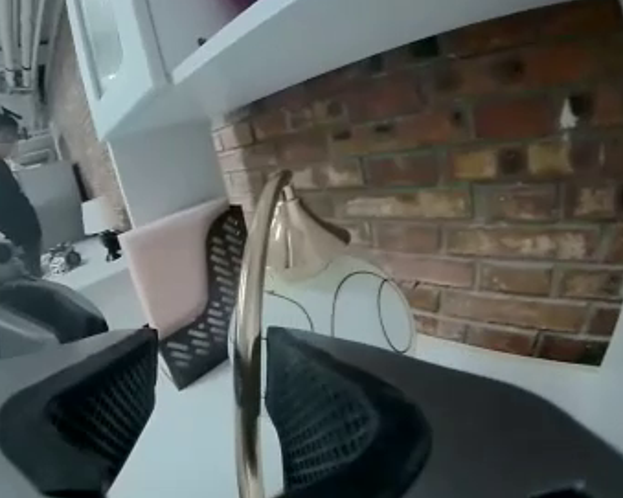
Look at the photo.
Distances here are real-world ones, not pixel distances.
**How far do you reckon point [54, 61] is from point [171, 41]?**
Roughly 271 cm

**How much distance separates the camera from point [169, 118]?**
Roughly 38 cm

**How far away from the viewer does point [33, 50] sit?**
Roughly 111 cm

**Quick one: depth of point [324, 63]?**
Roughly 31 cm

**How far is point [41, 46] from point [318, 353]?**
Roughly 310 cm

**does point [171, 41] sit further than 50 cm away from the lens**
No

